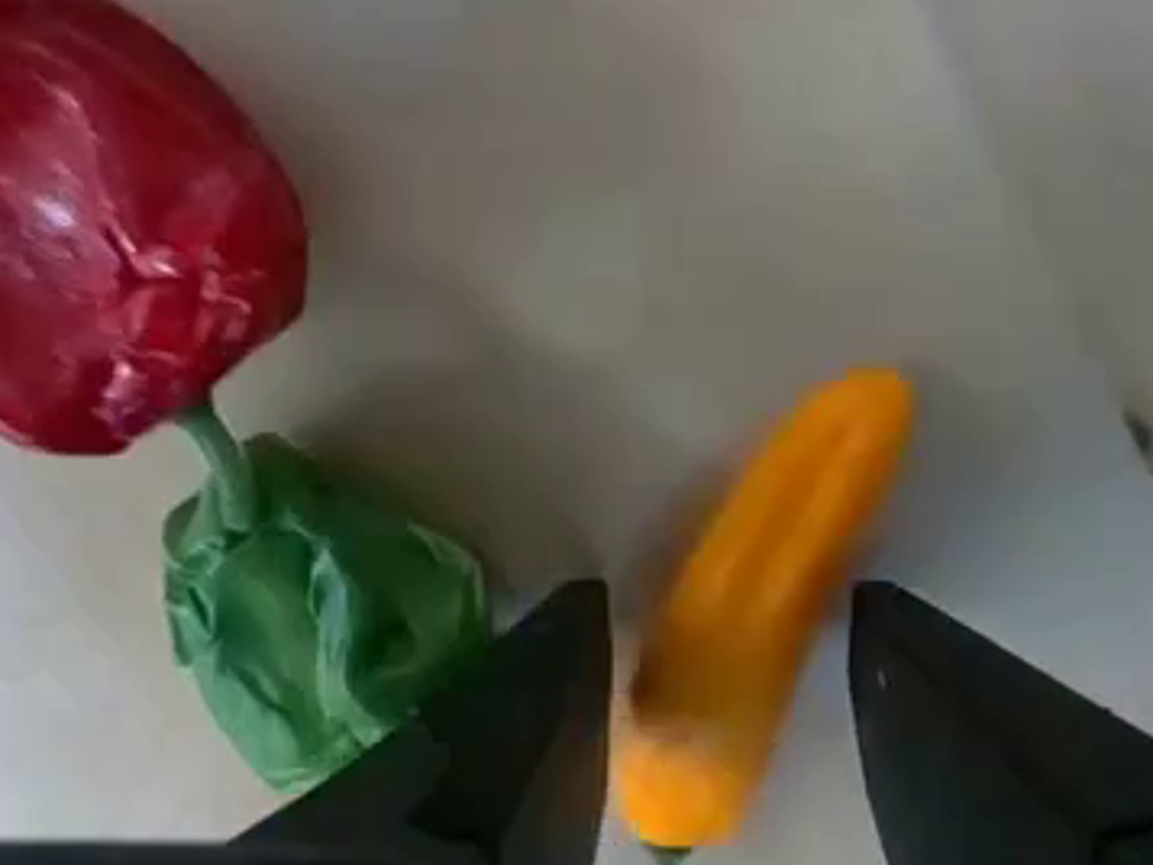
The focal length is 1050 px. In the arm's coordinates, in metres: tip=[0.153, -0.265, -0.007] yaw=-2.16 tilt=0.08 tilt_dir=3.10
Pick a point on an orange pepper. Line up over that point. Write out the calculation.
Orange pepper: at (757, 592)
Going straight down, the gripper lands at: (743, 636)
Offset right in the image ≈ 0.001 m
Offset up in the image ≈ 0.008 m
Image right, in the arm's axes = (cos(yaw), sin(yaw)) = (cos(-2.16), sin(-2.16)) = (-0.556, -0.831)
Image up, in the arm's axes = (-sin(yaw), cos(yaw)) = (0.831, -0.556)
Move = offset right * image right + offset up * image up = 0.001 * (-0.556, -0.831) + 0.008 * (0.831, -0.556) = (0.006, -0.005) m
Goal = tip + move = (0.153, -0.265) + (0.006, -0.005) = (0.159, -0.270) m
Distance to move = sqrt(0.006^2 + (-0.005)^2) = 0.008 m
Lined up to begin with (within 0.02 m)? 0.008 < 0.02, so yes
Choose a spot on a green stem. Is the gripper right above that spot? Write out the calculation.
Green stem: at (214, 450)
Going straight down, the gripper lands at: (743, 636)
Offset right in the image ≈ -0.047 m
Offset up in the image ≈ 0.027 m
Image right, in the arm's axes = (cos(yaw), sin(yaw)) = (cos(-2.16), sin(-2.16)) = (-0.556, -0.831)
Image up, in the arm's axes = (-sin(yaw), cos(yaw)) = (0.831, -0.556)
Move = offset right * image right + offset up * image up = -0.047 * (-0.556, -0.831) + 0.027 * (0.831, -0.556) = (0.049, 0.024) m
Goal = tip + move = (0.153, -0.265) + (0.049, 0.024) = (0.202, -0.241) m
Distance to move = sqrt(0.049^2 + 0.024^2) = 0.055 m
Lined up (within 0.02 m)? 0.055 >= 0.02, so no
